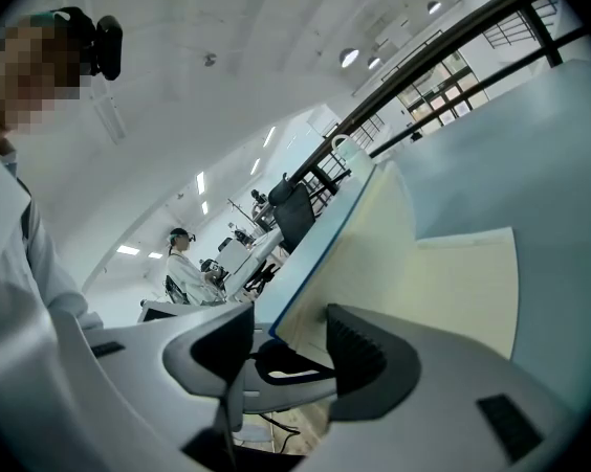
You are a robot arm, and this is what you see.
Which is nearer to the camera, would you say: the surface at x=418, y=109 or the surface at x=314, y=153?
=> The surface at x=314, y=153.
How much distance separates the camera from the surface at x=396, y=100? [feet]
=> 13.5 ft.
The surface at x=287, y=182 — depth? [feet]
=> 3.5 ft.
please estimate depth for the surface at x=241, y=269
[feet]
=> 4.8 ft.
Which is farther out, the surface at x=428, y=307 or the surface at x=318, y=141?
=> The surface at x=318, y=141.
Taking depth into account, what's the distance between the surface at x=428, y=307 and the surface at x=418, y=109? [feet]
=> 25.2 ft.
